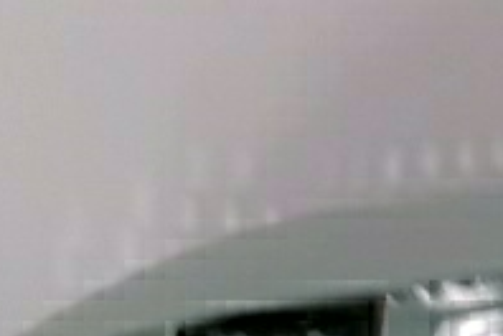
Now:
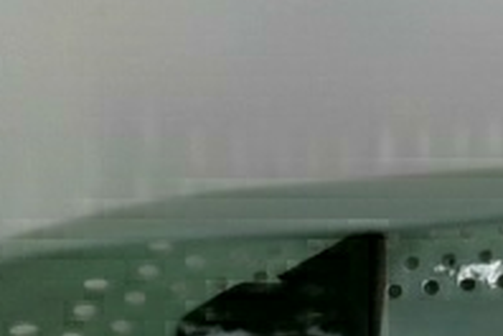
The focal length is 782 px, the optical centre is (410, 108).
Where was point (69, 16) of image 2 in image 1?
out of view
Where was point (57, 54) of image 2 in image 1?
out of view
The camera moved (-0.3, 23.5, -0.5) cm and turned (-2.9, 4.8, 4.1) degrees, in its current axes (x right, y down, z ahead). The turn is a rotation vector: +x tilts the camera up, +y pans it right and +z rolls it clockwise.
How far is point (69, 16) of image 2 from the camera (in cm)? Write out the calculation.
Match in image 1: out of view, so can't triangulate
Depth ≈ 18.9 cm
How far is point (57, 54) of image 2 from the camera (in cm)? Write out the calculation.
Match in image 1: out of view, so can't triangulate
Depth ≈ 18.9 cm
